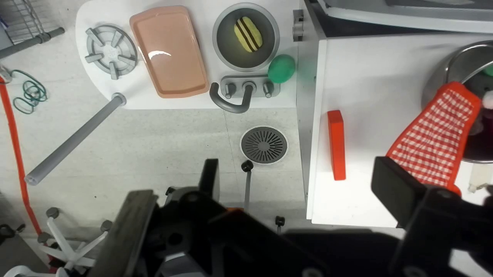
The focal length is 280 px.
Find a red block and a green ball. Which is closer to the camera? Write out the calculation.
Red block: pixel (337, 146), depth ≈ 34.4 cm
Green ball: pixel (282, 68), depth ≈ 66.2 cm
Compare the depths: 34.4 < 66.2
Closer: red block
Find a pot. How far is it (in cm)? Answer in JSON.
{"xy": [435, 79], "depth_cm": 30.6}
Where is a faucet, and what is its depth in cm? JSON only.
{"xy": [235, 108], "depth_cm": 61.5}
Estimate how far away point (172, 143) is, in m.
1.52
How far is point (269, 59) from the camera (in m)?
0.70
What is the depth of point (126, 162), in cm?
165.8
